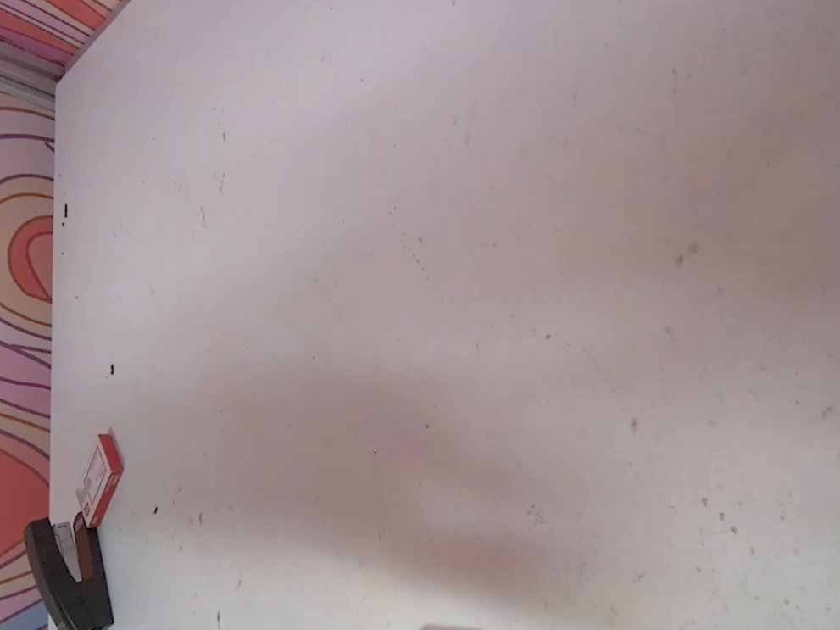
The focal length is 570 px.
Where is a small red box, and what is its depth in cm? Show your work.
Pixel: (107, 468)
Edges: (85, 520), (115, 442)
Size in pixels = √((115 - 85)² + (520 - 442)²) = 84 px
Physical size ≈ 7.0 cm
Distance from the camera = focal length · physical size / size in pixels = 570 · 7.0 / 84 = 47.5 cm
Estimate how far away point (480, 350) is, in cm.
25.3
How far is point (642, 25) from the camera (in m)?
0.212
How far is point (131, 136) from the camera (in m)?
0.489
